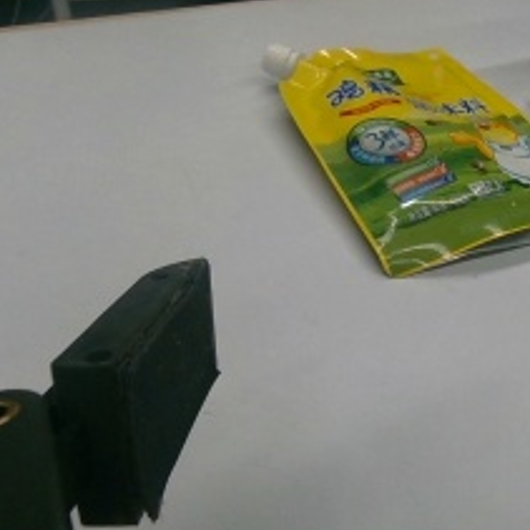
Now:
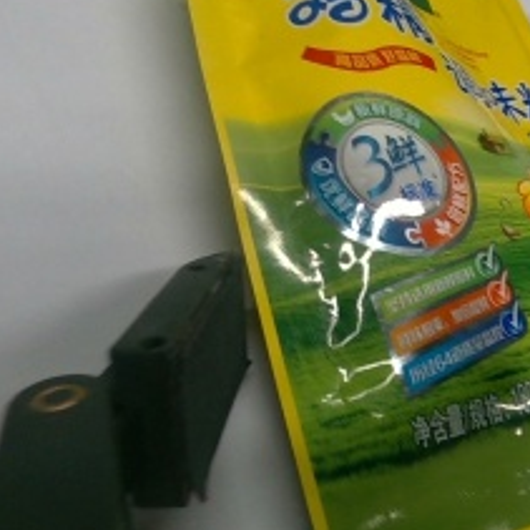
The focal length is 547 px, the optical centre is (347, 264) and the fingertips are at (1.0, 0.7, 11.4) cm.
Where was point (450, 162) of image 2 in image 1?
[411, 132]
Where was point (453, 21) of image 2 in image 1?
[417, 84]
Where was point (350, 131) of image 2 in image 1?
[364, 133]
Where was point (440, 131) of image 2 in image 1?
[405, 123]
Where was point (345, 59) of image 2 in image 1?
[357, 110]
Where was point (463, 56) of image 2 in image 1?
[423, 97]
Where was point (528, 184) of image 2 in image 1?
[454, 133]
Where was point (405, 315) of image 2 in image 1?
[397, 183]
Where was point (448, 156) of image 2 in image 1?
[410, 131]
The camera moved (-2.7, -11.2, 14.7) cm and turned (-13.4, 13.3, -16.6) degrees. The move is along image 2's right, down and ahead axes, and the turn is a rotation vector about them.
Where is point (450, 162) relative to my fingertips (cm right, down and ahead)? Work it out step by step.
In image 1: (411, 132)
Lens distortion: small
Corrected for the turn = (411, 132) rotated by (13.4, -13.3, 16.6) degrees = (342, -3)
Disparity in y = -3 − 162 = -165 px
Pixels from centre = -3 − 264 = -267 px
Depth = (focal length × move down − pixels from centre × move ahead) / disparity = (547 × (-11.2) − (-267) × 14.7) / (-165) = (-6126.4 − (-3924.9)) / (-165) = -2201.5 / (-165) = 13.3 cm
Right of the camera = (x − centre x) × depth / focal length = (450 − 347) × 13.3 / 547 = 2.5 cm
Down from the camera = (y − centre y) × depth / focal length = (162 − 264) × 13.3 / 547 = -2.5 cm
From the fingertips = (right, down, depth) − fingertips = (2.5, -2.5, 13.3) − (1.0, 0.7, 11.4) = (1.5, -3.2, 1.9) cm
Is that point where the fingertips would close? no
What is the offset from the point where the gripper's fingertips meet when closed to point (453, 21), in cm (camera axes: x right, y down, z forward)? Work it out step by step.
In image 1: (417, 84)
Lens distortion: small
Corrected for the turn = (417, 84) rotated by (13.4, -13.3, 16.6) degrees = (364, -55)
Disparity in x = 364 − 453 = -89 px
Pixels from centre = 364 − 347 = 17 px
Depth = (focal length × move right − pixels from centre × move ahead) / disparity = (547 × (-2.7) − 17 × 14.7) / (-89) = (-1476.9 − 249.9) / (-89) = -1726.8 / (-89) = 19.4 cm
Right of the camera = (x − centre x) × depth / focal length = (453 − 347) × 19.4 / 547 = 3.8 cm
Down from the camera = (y − centre y) × depth / focal length = (21 − 264) × 19.4 / 547 = -8.6 cm
From the fingertips = (right, down, depth) − fingertips = (3.8, -8.6, 19.4) − (1.0, 0.7, 11.4) = (2.8, -9.3, 8.0) cm
Is that point where the fingertips would close? no
